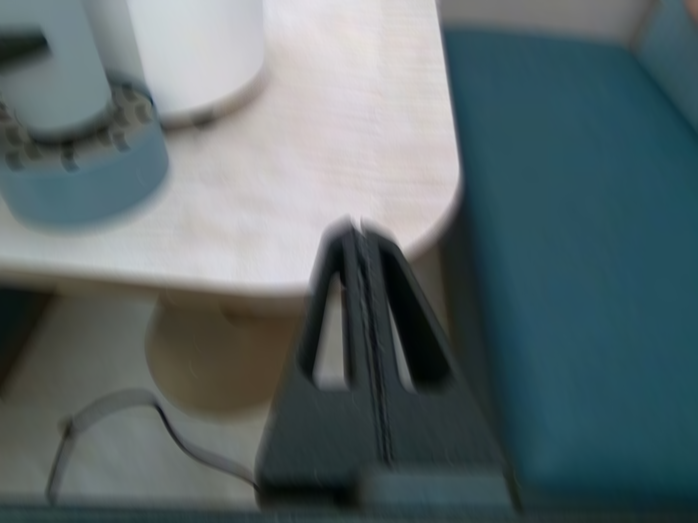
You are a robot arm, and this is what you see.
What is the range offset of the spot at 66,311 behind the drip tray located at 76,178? My estimate is 0.810 meters.
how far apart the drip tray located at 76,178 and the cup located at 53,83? It comes to 0.057 meters.
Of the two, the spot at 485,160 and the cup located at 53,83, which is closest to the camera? Pretty sure it's the cup located at 53,83.
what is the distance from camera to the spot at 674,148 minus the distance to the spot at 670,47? -0.223 meters, approximately.
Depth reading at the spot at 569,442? About 0.576 meters.
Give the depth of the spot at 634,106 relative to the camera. It's 1.082 meters away.
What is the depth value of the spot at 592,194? That's 0.872 meters.
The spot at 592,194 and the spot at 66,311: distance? I'd say 1.165 meters.
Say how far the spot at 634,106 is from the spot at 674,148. 0.153 meters or so.
